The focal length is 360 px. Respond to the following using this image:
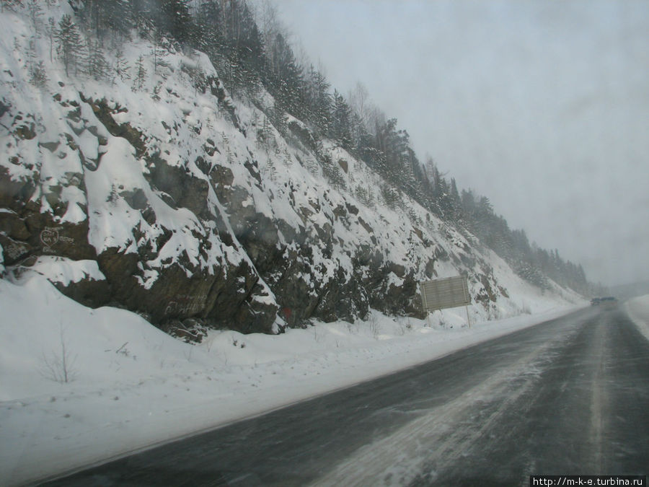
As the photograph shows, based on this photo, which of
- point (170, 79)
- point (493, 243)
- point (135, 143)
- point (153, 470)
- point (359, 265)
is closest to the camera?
point (153, 470)

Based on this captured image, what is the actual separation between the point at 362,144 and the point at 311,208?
25341 mm

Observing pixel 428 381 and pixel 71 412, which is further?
pixel 428 381

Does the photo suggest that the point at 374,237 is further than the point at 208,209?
Yes

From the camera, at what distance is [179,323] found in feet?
37.0

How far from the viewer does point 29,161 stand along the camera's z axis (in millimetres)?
9289

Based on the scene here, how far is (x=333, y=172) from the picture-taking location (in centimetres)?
2981

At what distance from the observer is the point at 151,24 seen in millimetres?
19281

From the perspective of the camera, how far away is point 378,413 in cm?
532

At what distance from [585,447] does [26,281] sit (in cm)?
1054

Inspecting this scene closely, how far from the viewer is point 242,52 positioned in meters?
28.9

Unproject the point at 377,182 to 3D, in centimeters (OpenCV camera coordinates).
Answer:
(575, -665, 3888)

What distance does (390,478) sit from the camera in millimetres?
3107

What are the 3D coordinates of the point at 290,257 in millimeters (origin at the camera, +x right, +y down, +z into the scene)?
(-1644, 692, 17203)

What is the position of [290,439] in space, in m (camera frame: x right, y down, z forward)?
(-0.41, 2.38, 4.34)

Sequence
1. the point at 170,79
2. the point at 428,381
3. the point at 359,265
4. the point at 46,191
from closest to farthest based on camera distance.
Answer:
the point at 428,381, the point at 46,191, the point at 170,79, the point at 359,265

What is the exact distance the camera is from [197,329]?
1158cm

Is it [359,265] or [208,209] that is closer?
[208,209]

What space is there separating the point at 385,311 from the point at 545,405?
65.0ft

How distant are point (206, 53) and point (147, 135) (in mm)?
13234

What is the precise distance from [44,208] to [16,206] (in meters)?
0.54

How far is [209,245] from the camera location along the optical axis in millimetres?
12758

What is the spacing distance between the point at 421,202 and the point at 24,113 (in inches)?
1867
